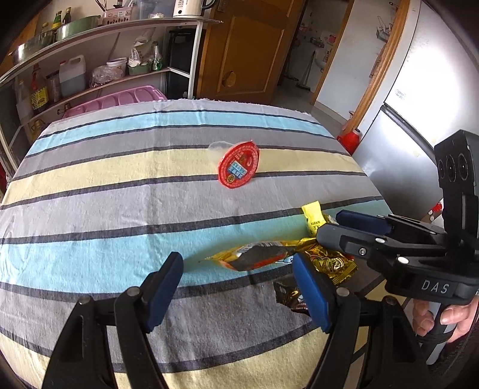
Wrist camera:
Quick check: how far is the red foil lid at (238, 165) from the fridge at (389, 161) in mm? Answer in JSON.
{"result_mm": 783}
The red foil lid width in mm? Answer in JSON.
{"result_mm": 47}
Given the red foil lid and the pink tray, return the one farther from the camera. Answer in JSON.
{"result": "pink tray"}
Depth of the fridge from the viewer in mm? Answer in JSON.
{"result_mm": 567}
